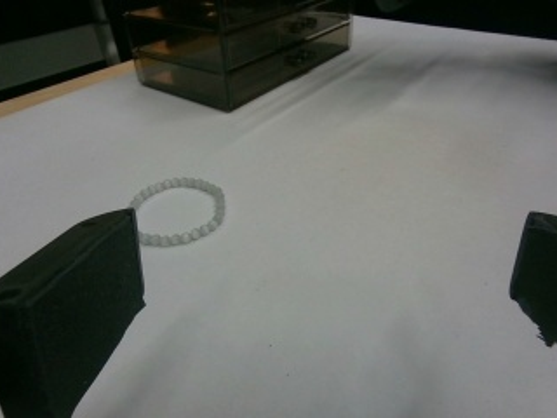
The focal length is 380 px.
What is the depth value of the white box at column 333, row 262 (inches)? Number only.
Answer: not in view
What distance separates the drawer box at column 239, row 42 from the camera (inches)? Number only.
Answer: 12.9
